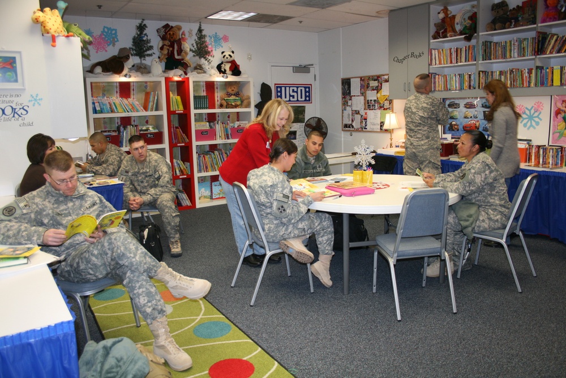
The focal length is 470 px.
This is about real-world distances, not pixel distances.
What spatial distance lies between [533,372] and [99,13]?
5943 millimetres

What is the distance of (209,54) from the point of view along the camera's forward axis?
6840 mm

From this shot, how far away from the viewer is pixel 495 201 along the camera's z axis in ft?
11.3

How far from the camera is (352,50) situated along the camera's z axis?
24.0 feet

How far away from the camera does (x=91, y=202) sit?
2.82 metres

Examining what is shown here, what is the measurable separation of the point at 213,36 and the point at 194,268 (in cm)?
407

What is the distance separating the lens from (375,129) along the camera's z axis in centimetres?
708

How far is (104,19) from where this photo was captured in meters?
6.12

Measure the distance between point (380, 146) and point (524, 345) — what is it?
4663mm

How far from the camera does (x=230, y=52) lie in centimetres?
687

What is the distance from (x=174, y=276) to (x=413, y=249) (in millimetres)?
1499

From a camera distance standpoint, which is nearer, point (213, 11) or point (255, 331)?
point (255, 331)

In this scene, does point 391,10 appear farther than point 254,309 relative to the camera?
Yes

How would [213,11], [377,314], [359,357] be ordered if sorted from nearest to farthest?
[359,357] → [377,314] → [213,11]

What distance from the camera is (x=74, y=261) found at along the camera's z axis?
2.53 m

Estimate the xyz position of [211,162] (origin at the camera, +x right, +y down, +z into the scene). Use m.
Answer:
(-1.03, -0.38, 6.76)

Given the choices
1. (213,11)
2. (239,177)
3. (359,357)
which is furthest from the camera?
(213,11)

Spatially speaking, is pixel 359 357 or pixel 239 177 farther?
pixel 239 177

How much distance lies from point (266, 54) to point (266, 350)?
5661 mm

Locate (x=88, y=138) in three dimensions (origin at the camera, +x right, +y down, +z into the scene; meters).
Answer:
(-2.38, -0.61, 5.73)

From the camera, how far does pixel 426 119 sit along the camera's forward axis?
5.27 metres

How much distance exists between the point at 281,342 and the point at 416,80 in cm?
363

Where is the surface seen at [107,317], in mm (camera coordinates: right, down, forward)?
(-1200, 879, 3191)
